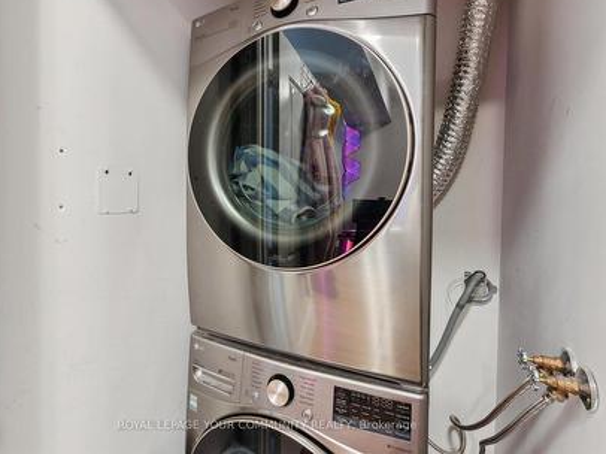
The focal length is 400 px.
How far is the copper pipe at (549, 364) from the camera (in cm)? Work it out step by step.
Endpoints: (530, 361), (568, 365)
Actual size: about 6.8 cm
Apparent size = sqrt((568 - 530)^2 + (365 - 361)^2) = 38 px
Depth = focal length * actual size / apparent size = 400 * 6.8 / 38 = 71.6 cm
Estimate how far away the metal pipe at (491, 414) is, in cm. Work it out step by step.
Endpoints: (451, 425), (533, 386)
Actual size: about 18.8 cm
Apparent size = sqrt((533 - 451)^2 + (425 - 386)^2) = 91 px
Depth = focal length * actual size / apparent size = 400 * 18.8 / 91 = 82.6 cm
